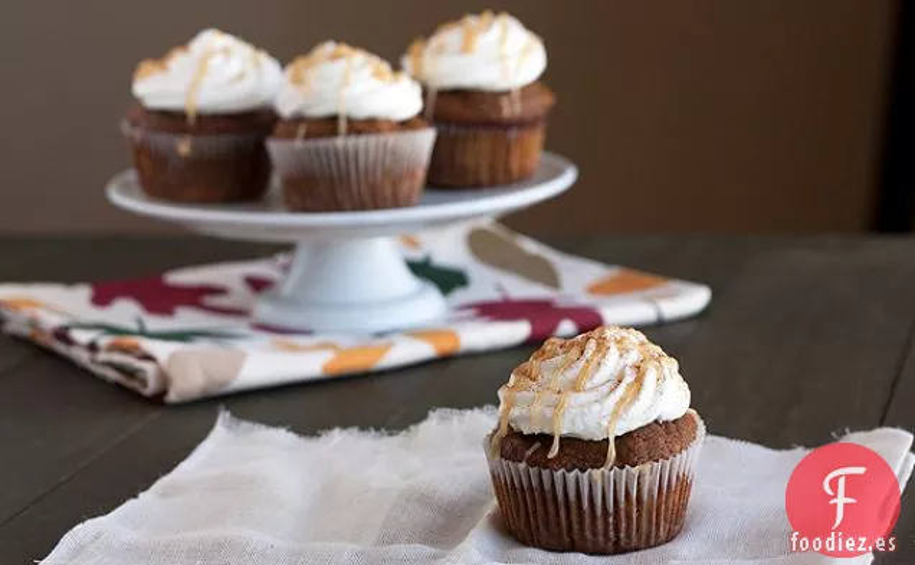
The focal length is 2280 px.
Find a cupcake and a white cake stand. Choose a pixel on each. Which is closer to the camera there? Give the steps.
Cupcake: pixel (596, 444), depth ≈ 71.3 cm
White cake stand: pixel (348, 247), depth ≈ 104.6 cm
Depths: 71.3 < 104.6
Closer to the camera: cupcake
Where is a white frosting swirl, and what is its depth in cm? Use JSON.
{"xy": [594, 387], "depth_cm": 71.2}
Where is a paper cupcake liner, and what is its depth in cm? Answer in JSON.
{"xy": [594, 503], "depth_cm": 71.2}
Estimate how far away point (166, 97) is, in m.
1.054
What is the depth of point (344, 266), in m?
1.042
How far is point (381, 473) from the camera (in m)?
0.795
